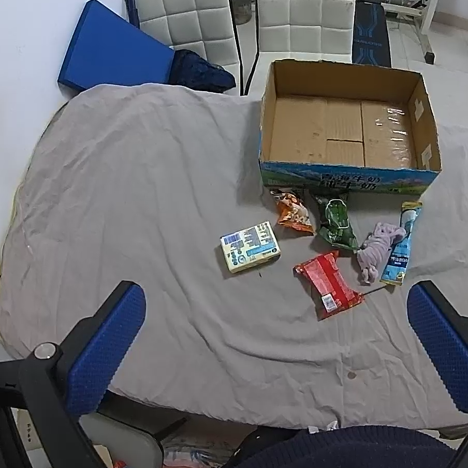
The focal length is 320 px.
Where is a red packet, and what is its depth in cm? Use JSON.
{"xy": [320, 271], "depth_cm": 52.9}
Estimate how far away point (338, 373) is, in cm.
46.2
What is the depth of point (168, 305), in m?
0.524
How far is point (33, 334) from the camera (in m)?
0.468
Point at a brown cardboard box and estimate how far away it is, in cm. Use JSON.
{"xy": [338, 126], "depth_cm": 68.3}
